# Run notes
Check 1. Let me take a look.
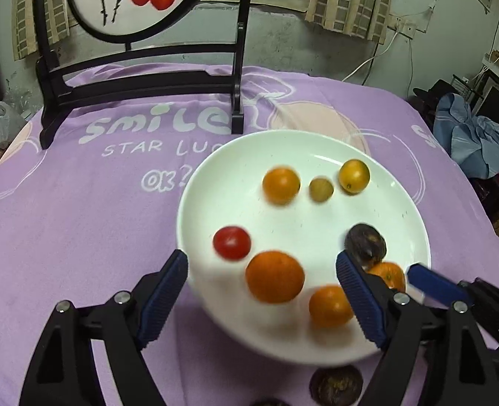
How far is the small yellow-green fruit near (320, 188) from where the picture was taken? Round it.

around 0.23 metres

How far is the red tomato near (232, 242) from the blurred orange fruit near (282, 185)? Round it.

around 0.07 metres

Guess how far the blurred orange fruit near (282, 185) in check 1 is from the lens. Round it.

around 0.21 metres

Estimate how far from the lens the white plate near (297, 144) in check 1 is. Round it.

around 0.27 metres

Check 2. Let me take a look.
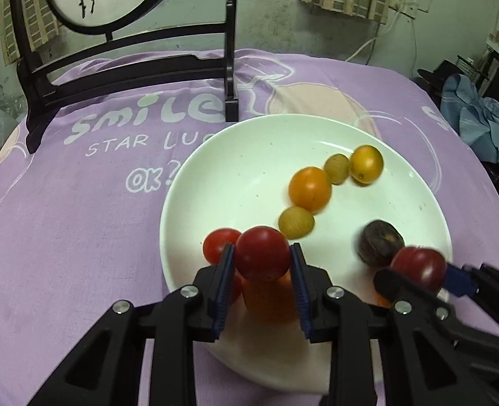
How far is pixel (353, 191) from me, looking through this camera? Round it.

around 0.21 metres

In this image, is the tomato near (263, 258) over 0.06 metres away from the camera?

yep

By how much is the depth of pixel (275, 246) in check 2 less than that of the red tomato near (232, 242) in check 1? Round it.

0.07 metres

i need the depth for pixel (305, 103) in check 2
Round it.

around 0.28 metres

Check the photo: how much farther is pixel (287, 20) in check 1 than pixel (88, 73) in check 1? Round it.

around 0.31 metres

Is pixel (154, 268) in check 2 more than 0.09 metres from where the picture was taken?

yep

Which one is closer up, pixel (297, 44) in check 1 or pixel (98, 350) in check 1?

pixel (98, 350) in check 1

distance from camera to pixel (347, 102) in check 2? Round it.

around 0.28 metres

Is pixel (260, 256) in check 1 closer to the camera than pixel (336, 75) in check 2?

yep

